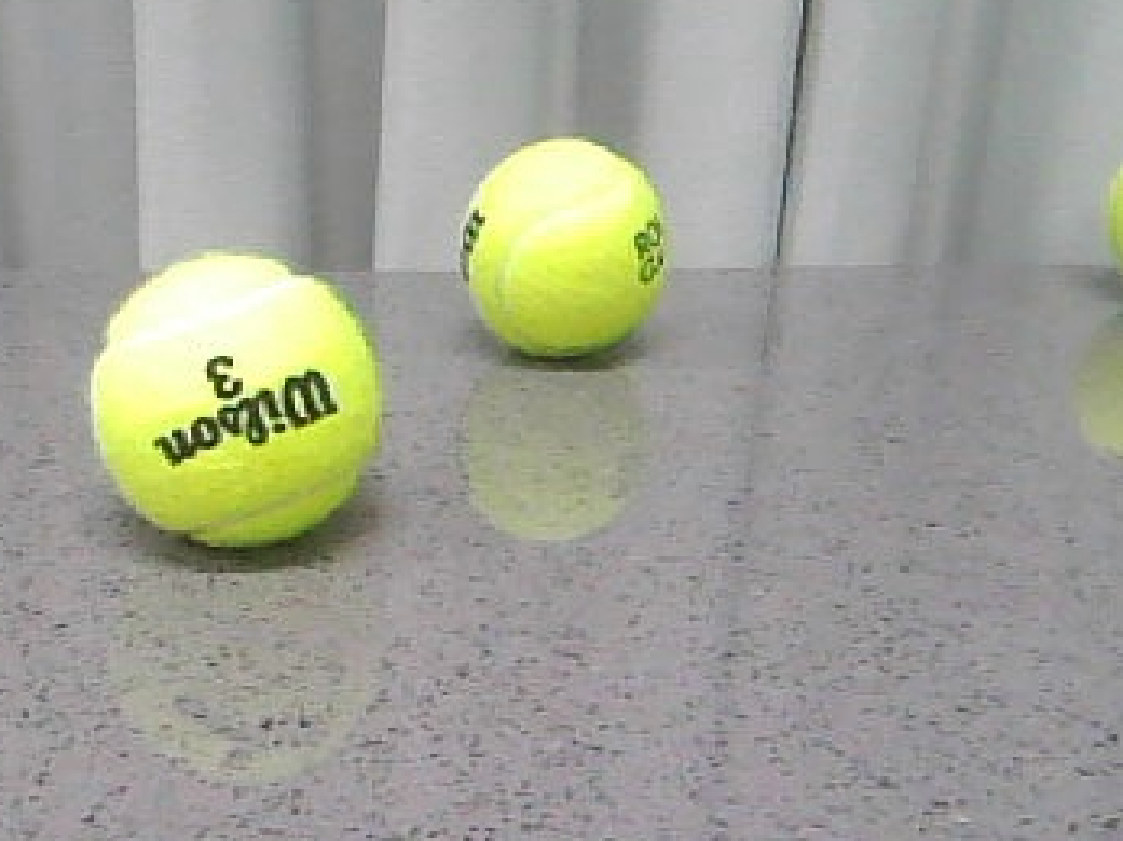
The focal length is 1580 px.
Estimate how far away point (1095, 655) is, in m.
0.337
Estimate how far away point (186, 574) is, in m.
0.380
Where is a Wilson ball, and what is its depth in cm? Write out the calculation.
Position in the image: (237, 402)
Opposite edges: (234, 257), (234, 548)
Apparent span = 548 - 257 = 291 px
Physical span ≈ 6.8 cm
Depth = focal length * physical span / apparent span = 1580 * 6.8 / 291 = 36.9 cm
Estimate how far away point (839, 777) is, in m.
0.293
